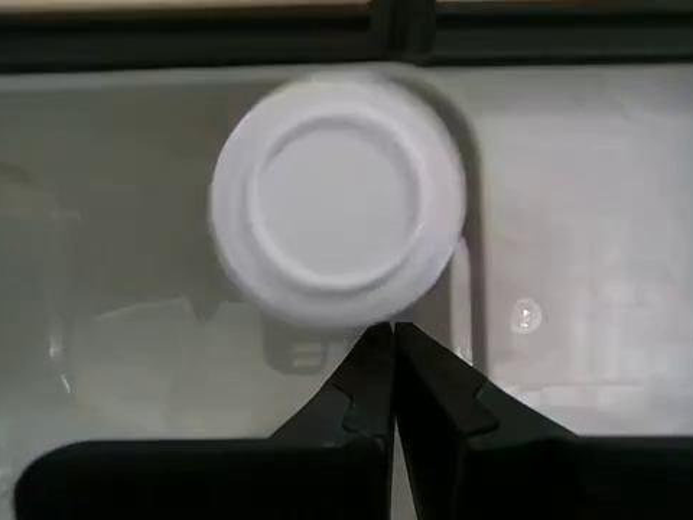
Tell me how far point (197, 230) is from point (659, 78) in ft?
0.66

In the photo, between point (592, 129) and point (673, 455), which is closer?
point (673, 455)

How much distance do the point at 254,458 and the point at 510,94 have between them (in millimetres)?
190

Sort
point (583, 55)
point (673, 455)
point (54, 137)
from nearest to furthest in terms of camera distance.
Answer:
point (673, 455) < point (583, 55) < point (54, 137)

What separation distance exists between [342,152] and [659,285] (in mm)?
158

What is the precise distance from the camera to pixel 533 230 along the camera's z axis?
0.19 metres

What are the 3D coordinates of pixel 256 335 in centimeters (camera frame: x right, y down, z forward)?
(-3.8, 3.2, 19.7)

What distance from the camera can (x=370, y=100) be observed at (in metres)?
0.10

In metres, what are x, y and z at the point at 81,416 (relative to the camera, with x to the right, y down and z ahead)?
(-0.114, 0.068, 0.202)

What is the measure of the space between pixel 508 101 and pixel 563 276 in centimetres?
7.5

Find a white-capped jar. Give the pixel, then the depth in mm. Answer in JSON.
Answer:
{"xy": [337, 198], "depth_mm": 99}

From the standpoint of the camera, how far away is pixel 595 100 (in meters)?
0.19

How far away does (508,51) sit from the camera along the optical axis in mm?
181

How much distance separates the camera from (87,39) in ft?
0.64

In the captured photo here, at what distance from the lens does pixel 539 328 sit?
7.44 inches

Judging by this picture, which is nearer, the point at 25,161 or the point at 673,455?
the point at 673,455

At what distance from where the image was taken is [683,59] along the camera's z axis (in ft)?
0.61

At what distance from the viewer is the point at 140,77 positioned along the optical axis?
0.20 m
